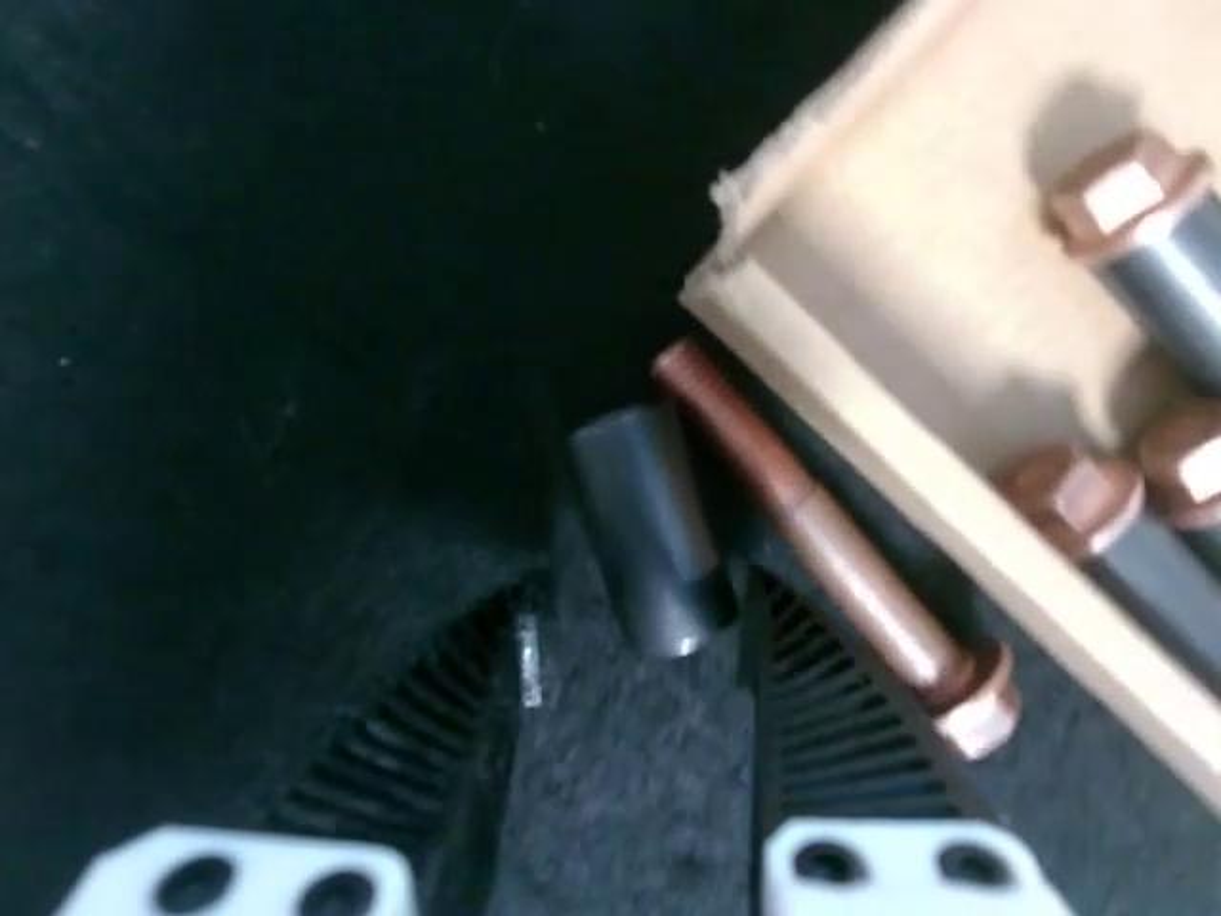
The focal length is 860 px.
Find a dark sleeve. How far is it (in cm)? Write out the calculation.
Position in the image: (649, 531)
Edge pixels: (614, 410), (689, 653)
Span in the image = sqrt((689 - 614)^2 + (653 - 410)^2) = 254 px
Actual span ≈ 3.6 cm
Depth = focal length * actual span / span in the image = 860 * 3.6 / 254 = 12.2 cm
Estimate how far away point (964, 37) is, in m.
0.129
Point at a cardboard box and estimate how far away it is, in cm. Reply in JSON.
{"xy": [859, 411], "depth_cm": 10.5}
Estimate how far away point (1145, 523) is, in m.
0.127
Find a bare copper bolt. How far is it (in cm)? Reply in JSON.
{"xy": [830, 554], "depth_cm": 13.0}
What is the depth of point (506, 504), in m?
0.136
